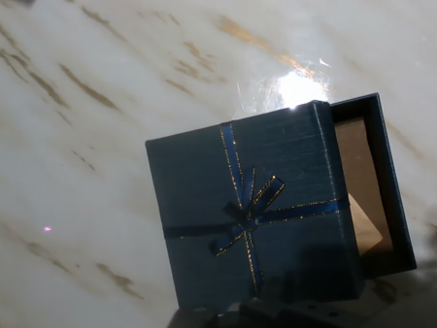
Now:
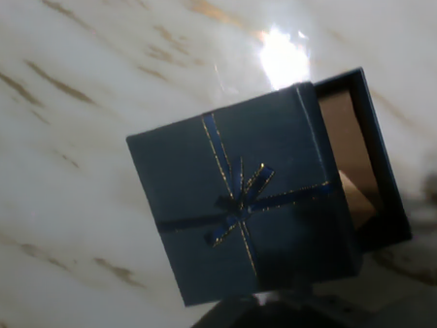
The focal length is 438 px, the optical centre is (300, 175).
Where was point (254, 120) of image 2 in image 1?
[270, 133]
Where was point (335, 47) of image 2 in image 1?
[354, 77]
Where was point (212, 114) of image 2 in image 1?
[230, 125]
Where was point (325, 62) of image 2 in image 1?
[343, 89]
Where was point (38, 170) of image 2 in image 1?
[55, 169]
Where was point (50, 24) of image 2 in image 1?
[86, 33]
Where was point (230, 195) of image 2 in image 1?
[239, 205]
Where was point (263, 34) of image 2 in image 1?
[287, 59]
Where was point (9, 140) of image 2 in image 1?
[31, 137]
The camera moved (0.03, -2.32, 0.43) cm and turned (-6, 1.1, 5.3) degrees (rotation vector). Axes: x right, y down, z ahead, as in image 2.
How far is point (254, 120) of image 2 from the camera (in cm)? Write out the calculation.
Match in image 1: (270, 133)
Lens distortion: small
Corrected for the turn = (270, 133) rotated by (6, -1.1, -5.3) degrees = (255, 89)
Disparity in y = 89 - 120 = -31 px
Pixels from centre = 89 - 175 = -86 px
Depth = (focal length * move down - pixels from centre * move ahead) / disparity = (438 * (-2.32) - (-86) * 0.43) / (-31) = (-1016.16 - (-36.98)) / (-31) = -979.18 / (-31) = 31.6 cm
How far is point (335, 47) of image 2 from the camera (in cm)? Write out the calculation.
Match in image 1: (354, 77)
Lens distortion: small
Corrected for the turn = (354, 77) rotated by (6, -1.1, -5.3) degrees = (335, 23)
Disparity in y = 23 - 47 = -24 px
Pixels from centre = 23 - 175 = -152 px
Depth = (focal length * move down - pixels from centre * move ahead) / disparity = (438 * (-2.32) - (-152) * 0.43) / (-24) = (-1016.16 - (-65.36)) / (-24) = -950.8 / (-24) = 39.6 cm
